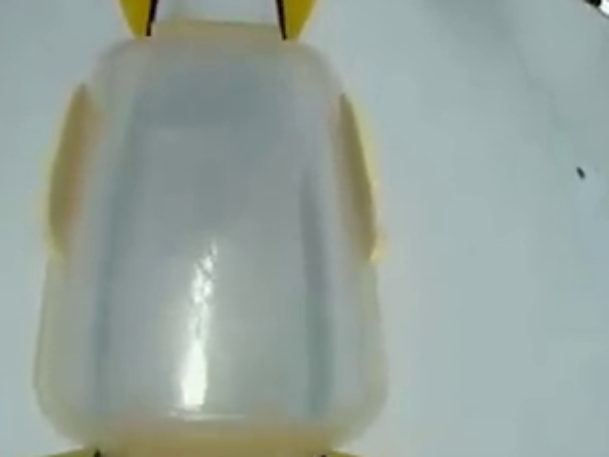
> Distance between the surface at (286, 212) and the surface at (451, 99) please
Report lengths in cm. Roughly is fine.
18
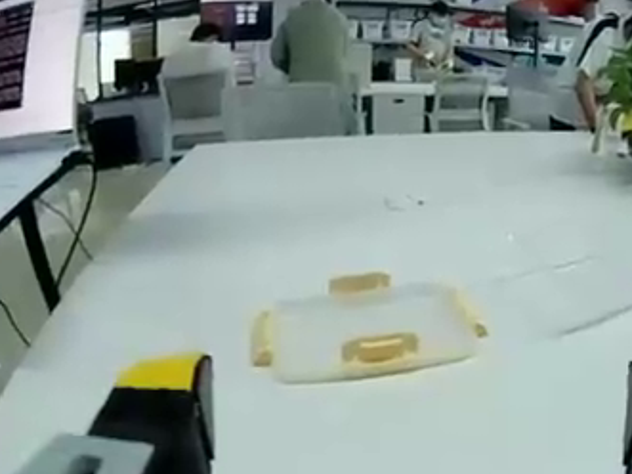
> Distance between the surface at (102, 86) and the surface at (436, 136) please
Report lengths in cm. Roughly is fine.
562
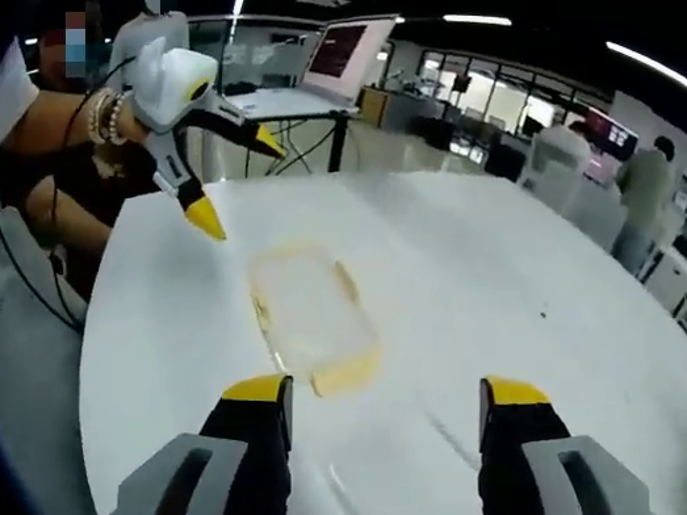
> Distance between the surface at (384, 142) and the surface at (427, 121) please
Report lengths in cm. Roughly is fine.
125
